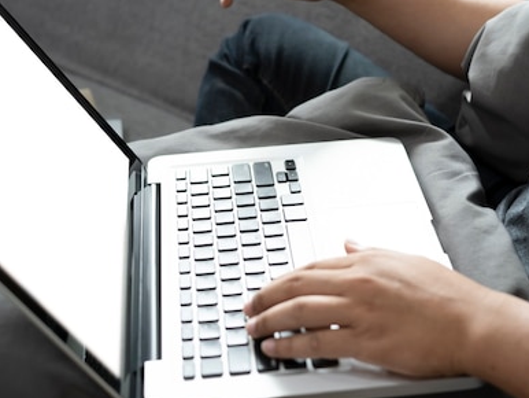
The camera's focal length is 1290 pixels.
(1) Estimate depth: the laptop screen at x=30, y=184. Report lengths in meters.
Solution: 0.956 m.
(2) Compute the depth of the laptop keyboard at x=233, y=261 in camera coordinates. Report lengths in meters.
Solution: 1.043 m.
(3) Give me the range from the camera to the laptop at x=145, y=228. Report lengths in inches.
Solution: 42.4 in.
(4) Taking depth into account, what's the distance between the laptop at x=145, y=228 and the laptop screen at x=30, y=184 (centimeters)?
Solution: 14.6 cm.
